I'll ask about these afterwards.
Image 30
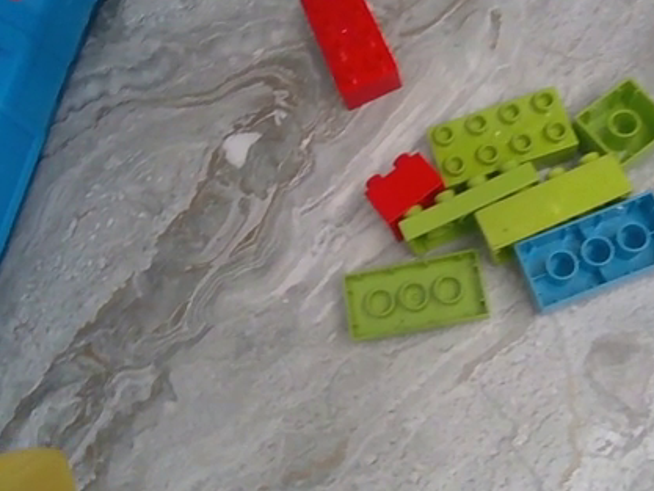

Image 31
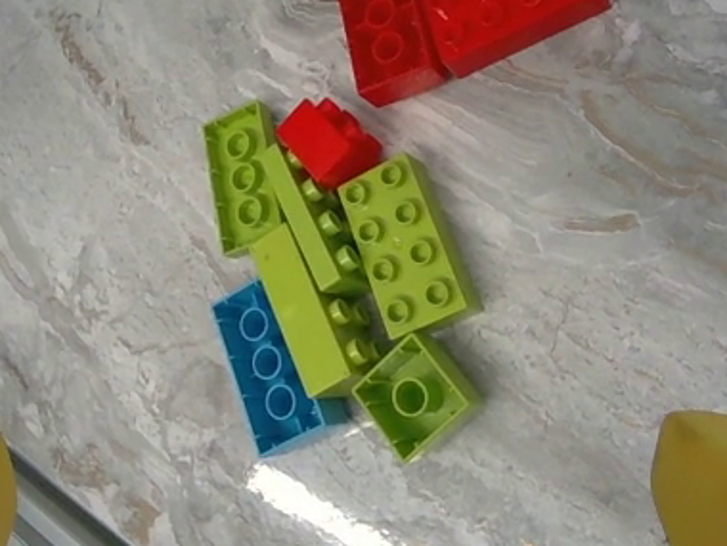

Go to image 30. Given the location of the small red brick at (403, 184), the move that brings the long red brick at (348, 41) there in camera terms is 2.6 centimetres right, 7.7 centimetres down and 3.7 centimetres back.
